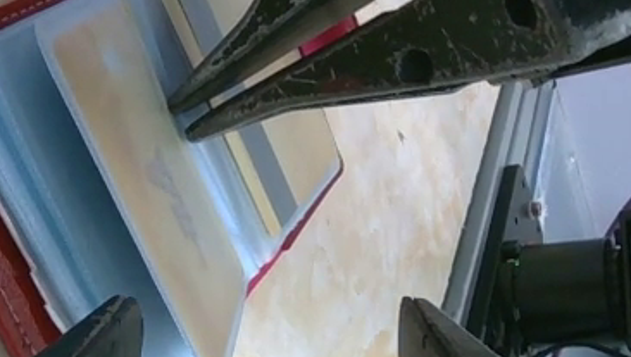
The 3D distance between point (59,187) and point (400,257) comes to 8 inches.
Of point (73,42) and point (461,100), the more distant from the viewpoint is point (461,100).
The direct distance between point (607,183) and point (452,214) works out to 16 inches.
As the crow flies, point (28,256) to point (461,100) is 14 inches.
The camera is separated from point (400,257) by 14 inches.
Of point (607,183) and point (59,187), the one in front from the camera's view is point (59,187).
